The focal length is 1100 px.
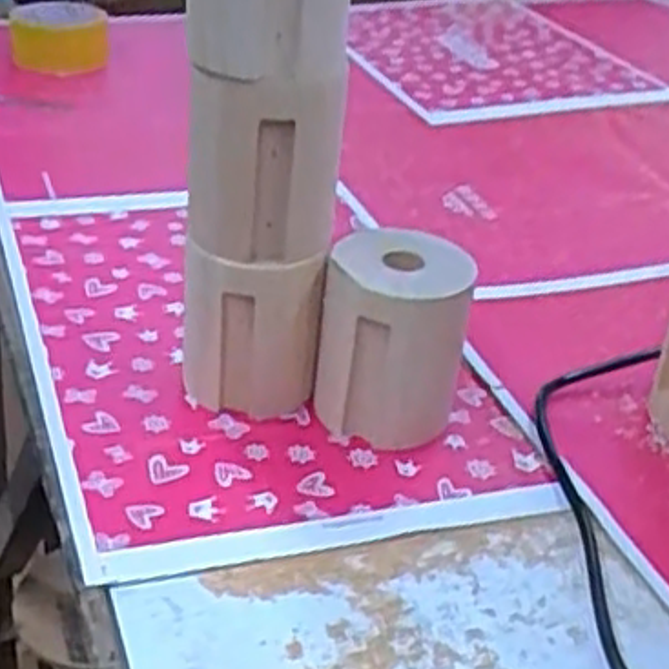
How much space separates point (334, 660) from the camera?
19.19 inches

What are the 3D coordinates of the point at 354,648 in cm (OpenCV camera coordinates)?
(0.9, 14.2, 49.5)

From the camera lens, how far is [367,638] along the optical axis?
1.645 feet

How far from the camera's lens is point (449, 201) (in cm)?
93.8

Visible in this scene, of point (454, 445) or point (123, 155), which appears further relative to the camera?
point (123, 155)

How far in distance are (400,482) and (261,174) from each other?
184mm

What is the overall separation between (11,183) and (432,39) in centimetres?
59.6

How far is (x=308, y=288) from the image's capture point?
60.3 cm

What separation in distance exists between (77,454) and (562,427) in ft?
0.936

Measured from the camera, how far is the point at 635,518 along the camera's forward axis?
59.2cm

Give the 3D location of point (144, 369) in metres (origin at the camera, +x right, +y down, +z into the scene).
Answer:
(-0.116, 0.021, 0.667)

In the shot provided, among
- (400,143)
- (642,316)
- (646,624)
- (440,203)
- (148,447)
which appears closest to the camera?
(646,624)

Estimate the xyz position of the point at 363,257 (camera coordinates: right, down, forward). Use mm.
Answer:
(16, -42, 610)

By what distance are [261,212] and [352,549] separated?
0.184m

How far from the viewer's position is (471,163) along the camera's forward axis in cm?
101.9

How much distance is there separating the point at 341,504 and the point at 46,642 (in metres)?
0.653

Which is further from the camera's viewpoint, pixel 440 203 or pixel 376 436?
pixel 440 203

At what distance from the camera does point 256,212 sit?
23.18 inches

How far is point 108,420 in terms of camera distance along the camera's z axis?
61.6cm

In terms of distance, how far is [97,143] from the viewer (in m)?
1.046

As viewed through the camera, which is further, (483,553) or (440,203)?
(440,203)

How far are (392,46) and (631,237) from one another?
1.865 ft

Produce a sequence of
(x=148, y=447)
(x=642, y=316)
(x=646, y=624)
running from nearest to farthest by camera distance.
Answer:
(x=646, y=624) → (x=148, y=447) → (x=642, y=316)
